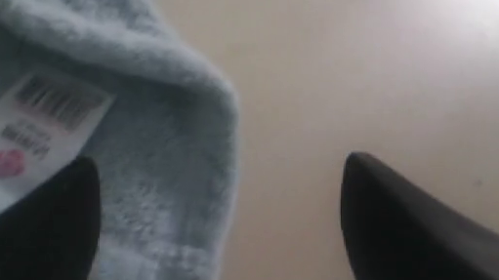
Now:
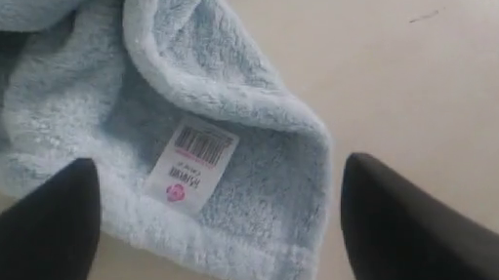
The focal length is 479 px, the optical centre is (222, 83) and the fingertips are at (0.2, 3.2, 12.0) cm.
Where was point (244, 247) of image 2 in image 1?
[114, 248]
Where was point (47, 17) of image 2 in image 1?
out of view
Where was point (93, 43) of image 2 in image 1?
out of view
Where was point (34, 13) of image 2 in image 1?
out of view
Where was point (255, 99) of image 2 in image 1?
[137, 39]
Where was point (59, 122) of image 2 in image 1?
out of view
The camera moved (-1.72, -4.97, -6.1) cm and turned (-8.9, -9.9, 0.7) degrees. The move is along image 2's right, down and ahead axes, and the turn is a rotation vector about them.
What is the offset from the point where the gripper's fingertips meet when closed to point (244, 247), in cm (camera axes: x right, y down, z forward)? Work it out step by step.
In image 1: (114, 248)
Lens distortion: small
Corrected for the turn = (114, 248) rotated by (8.9, 9.9, -0.7) degrees = (203, 166)
Parallax in y = 166 - 247 = -81 px
Pixels from centre = 166 - 83 = 83 px
Depth = (focal length · move down - pixels from centre · move ahead) / parallax = (479 · (-4.97) - 83 · (-6.1)) / (-81) = (-2380.63 - (-506.3)) / (-81) = -1874.33 / (-81) = 23.1 cm
Right of the camera = (x - centre x) · depth / focal length = (244 - 222) · 23.1 / 479 = 1.1 cm
Down from the camera = (y - centre y) · depth / focal length = (247 - 83) · 23.1 / 479 = 7.9 cm
From the fingertips = (right, down, depth) - fingertips = (1.1, 7.9, 23.1) - (0.2, 3.2, 12.0) = (0.9, 4.7, 11.1) cm
Is that point where the fingertips would close? no
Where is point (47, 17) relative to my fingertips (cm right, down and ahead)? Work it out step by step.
In image 1: out of view, so can't triangulate
Depth ≈ 20.4 cm
Right of the camera = (x - centre x) · depth / focal length = (47 - 222) · 20.4 / 479 = -7.5 cm
Down from the camera = (y - centre y) · depth / focal length = (17 - 83) · 20.4 / 479 = -2.8 cm
From the fingertips = (right, down, depth) - fingertips = (-7.5, -2.8, 20.4) - (0.2, 3.2, 12.0) = (-7.7, -6.0, 8.4) cm
Is that point where the fingertips would close? no
